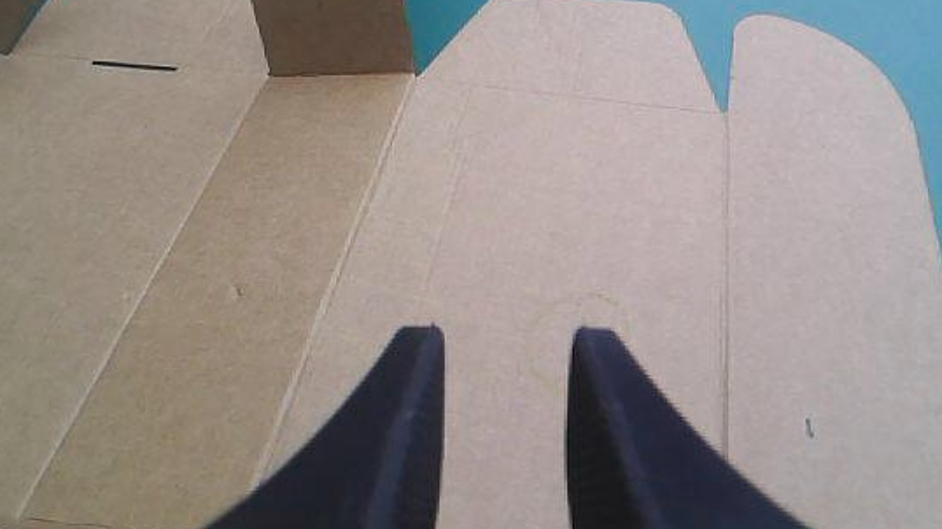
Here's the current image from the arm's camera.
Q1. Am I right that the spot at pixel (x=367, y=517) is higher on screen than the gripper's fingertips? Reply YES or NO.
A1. NO.

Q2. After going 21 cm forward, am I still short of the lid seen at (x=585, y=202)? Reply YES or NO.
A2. YES.

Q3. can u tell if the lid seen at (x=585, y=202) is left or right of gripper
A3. Right.

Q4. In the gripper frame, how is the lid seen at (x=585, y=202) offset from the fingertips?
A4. 4.5 cm to the right / 10.8 cm down / 31.5 cm forward.

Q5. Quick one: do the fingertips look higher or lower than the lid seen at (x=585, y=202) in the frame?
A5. Lower.

